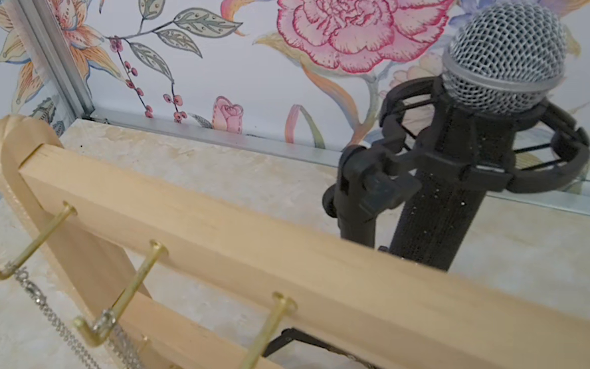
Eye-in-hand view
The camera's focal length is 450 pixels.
is point 86,240 behind the jewelry display stand at pixel 385,299 depth-wise
yes
Can you estimate how far the jewelry display stand at pixel 385,299 is from point 442,245? (in inches) Number only.
9.1
What depth does the camera see point 357,101 at? (in inches) Number only.
19.8
From where the camera is, is point 256,270 the more distant one compared to point 157,58?
no
